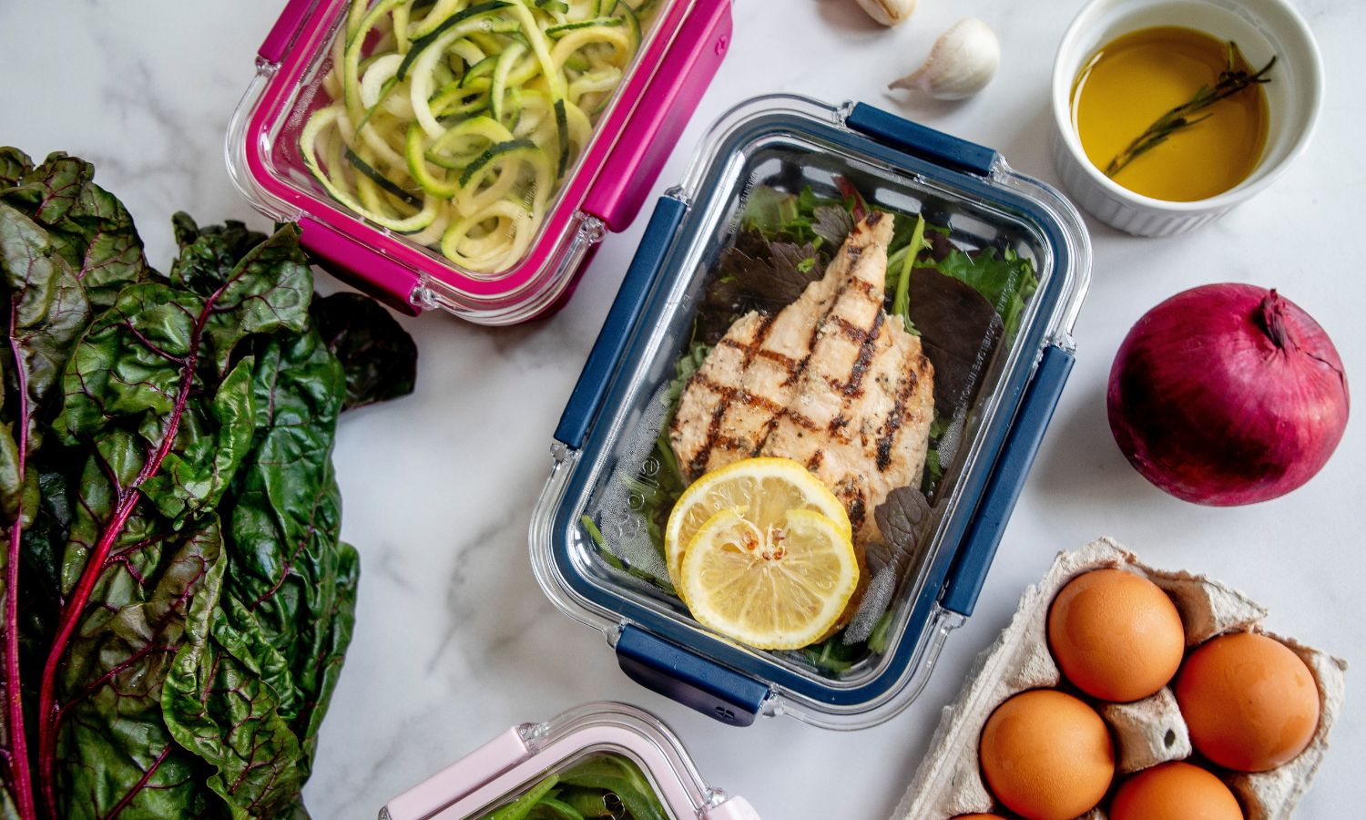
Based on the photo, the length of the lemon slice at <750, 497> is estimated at 2.2 inches.
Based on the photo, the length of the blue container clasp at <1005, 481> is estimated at 3.7 inches.
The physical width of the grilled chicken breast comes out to 3.5 inches.
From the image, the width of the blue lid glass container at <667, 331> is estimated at 6.0 inches.
